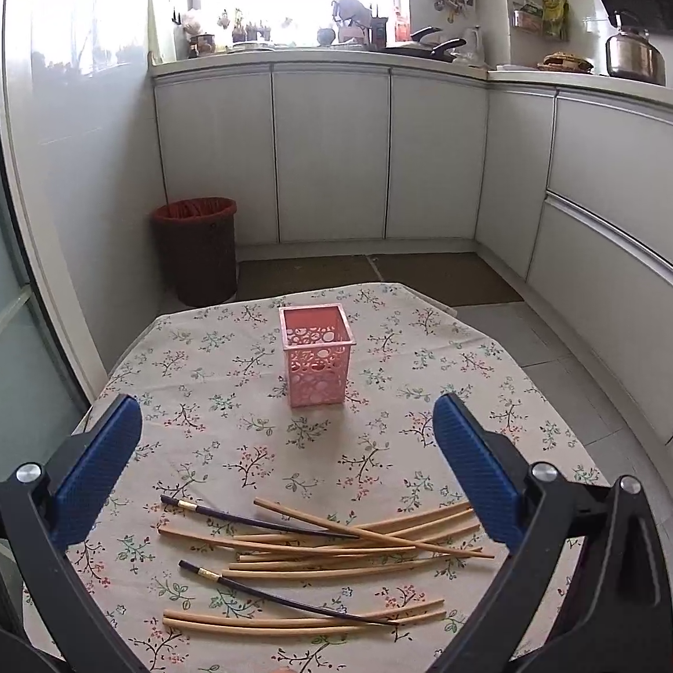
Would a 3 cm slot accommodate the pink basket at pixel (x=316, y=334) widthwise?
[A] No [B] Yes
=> [A] No
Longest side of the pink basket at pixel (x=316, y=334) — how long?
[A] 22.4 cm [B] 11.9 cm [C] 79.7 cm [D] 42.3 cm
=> [B] 11.9 cm
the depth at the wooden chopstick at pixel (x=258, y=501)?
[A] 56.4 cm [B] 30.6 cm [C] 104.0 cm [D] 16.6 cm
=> [B] 30.6 cm
